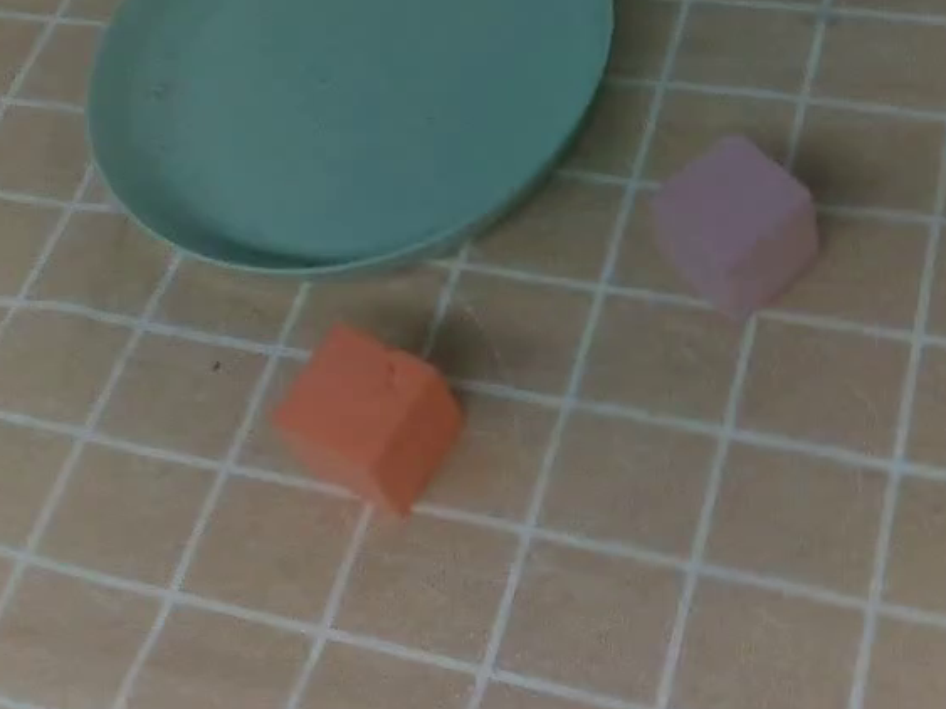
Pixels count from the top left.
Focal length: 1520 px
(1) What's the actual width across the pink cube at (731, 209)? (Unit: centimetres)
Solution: 4.3
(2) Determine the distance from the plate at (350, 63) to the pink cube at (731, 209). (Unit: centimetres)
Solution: 16.8
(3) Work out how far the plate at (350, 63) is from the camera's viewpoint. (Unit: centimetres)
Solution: 53.9
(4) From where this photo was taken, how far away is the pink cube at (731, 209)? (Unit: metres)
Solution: 0.437
